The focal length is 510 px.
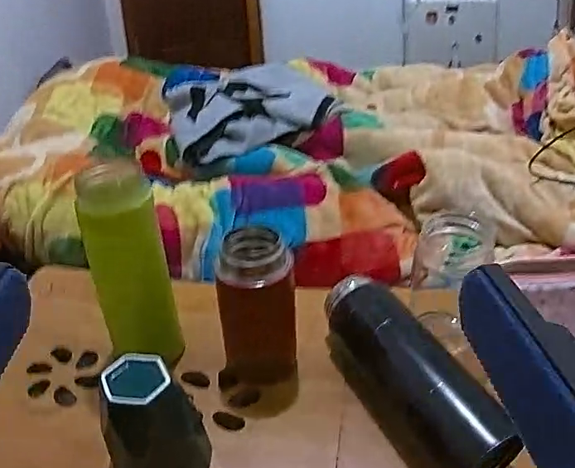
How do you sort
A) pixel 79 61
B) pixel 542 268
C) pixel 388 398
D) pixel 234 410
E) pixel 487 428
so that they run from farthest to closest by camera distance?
pixel 79 61, pixel 542 268, pixel 234 410, pixel 388 398, pixel 487 428

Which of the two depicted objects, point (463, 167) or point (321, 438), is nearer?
point (321, 438)

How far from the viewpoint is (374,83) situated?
1.298 meters

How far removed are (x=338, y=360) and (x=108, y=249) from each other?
220mm

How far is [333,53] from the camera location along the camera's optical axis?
7.495 feet

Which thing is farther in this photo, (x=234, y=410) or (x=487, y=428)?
(x=234, y=410)

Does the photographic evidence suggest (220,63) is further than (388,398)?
Yes

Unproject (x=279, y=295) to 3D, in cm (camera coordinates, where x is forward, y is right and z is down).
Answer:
(38.3, -0.5, 4.6)

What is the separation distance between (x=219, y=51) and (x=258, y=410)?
2792 mm

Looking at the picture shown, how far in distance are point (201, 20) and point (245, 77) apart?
1960 mm

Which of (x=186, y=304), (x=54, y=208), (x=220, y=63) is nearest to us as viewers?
(x=186, y=304)

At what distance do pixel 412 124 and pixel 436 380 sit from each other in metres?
0.753

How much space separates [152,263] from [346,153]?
615mm

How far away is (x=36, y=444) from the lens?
36.0 centimetres

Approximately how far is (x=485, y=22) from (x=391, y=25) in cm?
57.1

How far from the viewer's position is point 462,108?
42.55 inches

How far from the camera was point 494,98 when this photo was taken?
1082mm

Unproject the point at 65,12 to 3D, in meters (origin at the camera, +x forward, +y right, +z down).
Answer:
(2.310, -1.158, -1.121)

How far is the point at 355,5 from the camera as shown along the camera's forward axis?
2.149 m

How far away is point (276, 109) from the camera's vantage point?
97.9 cm

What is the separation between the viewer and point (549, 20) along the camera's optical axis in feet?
6.699

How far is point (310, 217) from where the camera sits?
0.729m

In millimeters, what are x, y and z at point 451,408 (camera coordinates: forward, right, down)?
(320, 110, 121)
